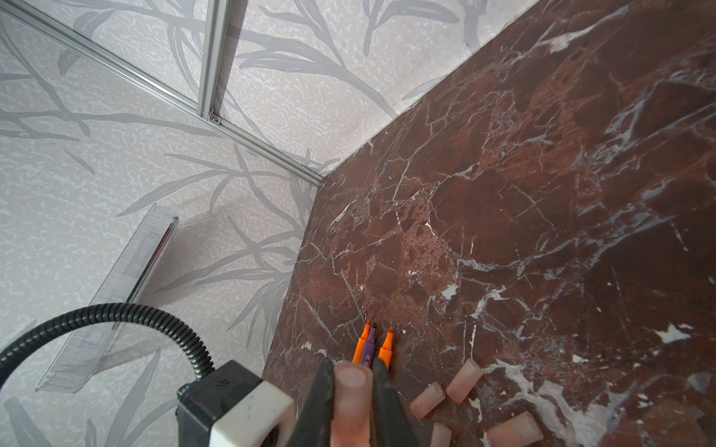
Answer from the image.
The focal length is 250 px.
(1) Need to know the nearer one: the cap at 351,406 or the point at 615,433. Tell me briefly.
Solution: The closer one is the cap at 351,406.
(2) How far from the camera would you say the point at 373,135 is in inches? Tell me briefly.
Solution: It's 25.4 inches away.
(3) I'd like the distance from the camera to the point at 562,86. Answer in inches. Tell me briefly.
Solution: 10.4 inches.
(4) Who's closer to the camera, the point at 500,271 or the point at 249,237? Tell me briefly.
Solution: The point at 500,271, by the look of it.
